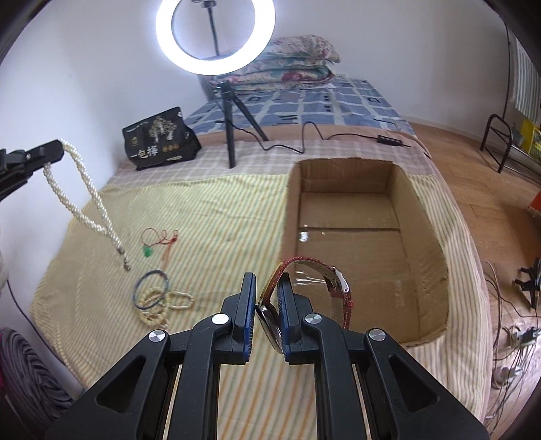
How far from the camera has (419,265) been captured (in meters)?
0.200

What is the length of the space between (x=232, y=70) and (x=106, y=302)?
50.0cm

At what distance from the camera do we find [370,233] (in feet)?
0.871

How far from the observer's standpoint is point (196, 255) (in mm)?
298

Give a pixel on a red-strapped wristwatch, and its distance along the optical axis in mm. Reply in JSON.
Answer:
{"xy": [270, 318], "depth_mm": 99}

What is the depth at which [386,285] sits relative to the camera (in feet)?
0.690

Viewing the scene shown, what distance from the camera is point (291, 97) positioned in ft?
2.753

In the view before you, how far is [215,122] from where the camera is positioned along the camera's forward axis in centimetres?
72.4

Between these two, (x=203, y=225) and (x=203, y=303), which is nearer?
(x=203, y=303)

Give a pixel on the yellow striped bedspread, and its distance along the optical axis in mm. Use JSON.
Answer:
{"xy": [220, 220], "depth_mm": 340}

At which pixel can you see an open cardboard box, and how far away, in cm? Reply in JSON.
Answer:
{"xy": [422, 216], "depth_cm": 20.4}

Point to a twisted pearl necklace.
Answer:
[84, 202]

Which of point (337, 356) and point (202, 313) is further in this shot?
point (202, 313)

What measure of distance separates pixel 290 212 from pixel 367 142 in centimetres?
34.2

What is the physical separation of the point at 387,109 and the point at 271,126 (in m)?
0.533

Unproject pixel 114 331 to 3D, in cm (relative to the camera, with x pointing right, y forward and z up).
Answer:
(-23.3, 22.6, -16.4)

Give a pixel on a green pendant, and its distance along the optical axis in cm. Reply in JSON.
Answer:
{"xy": [158, 242], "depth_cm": 32.8}

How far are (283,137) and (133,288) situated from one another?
0.479 m

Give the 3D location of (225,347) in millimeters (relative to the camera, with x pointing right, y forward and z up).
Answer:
(-15, 66, -45)

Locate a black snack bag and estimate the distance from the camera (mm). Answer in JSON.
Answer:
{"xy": [162, 140], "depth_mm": 488}

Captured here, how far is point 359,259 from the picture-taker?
0.803 ft

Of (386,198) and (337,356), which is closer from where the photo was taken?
(337,356)

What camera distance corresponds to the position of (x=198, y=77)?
949mm
